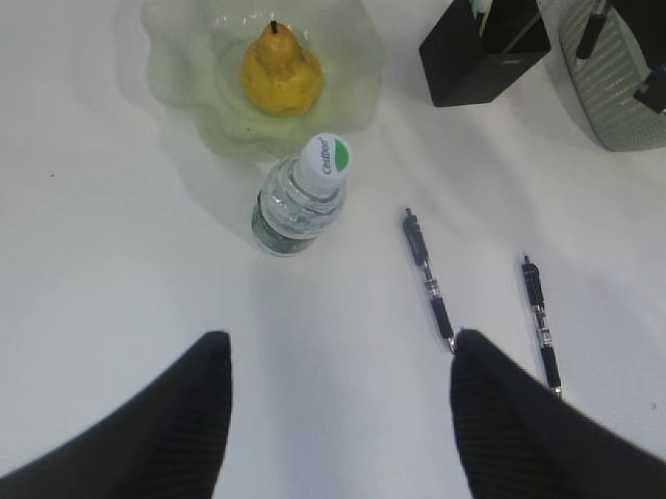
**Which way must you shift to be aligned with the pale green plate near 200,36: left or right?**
left

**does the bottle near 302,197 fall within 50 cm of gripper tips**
yep

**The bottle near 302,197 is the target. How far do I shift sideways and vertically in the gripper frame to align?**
2 cm left / 3 cm down

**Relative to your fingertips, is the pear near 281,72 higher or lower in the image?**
higher

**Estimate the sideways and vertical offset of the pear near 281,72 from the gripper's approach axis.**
5 cm left / 4 cm up

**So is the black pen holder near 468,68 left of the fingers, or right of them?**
right

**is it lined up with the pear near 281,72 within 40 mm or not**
nope

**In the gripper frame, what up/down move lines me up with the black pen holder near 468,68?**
4 cm up

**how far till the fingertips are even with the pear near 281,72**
about 36 cm

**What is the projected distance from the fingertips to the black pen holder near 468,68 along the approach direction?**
about 41 cm

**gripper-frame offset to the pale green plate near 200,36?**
13 cm left / 7 cm up / 42 cm forward

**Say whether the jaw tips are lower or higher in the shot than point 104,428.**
higher

